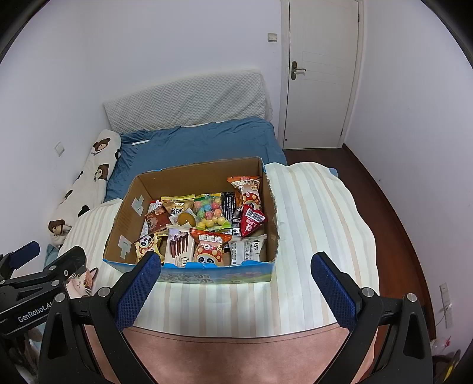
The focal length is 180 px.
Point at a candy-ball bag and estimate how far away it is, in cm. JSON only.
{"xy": [211, 211], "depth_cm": 36.7}
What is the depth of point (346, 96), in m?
1.535
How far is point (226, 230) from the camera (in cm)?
35.9
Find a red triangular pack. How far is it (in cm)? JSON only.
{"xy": [251, 220], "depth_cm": 33.8}
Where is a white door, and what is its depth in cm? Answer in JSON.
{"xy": [321, 73], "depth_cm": 134.9}
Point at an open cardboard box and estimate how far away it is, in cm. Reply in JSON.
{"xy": [124, 212], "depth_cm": 37.6}
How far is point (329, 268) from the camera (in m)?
0.085
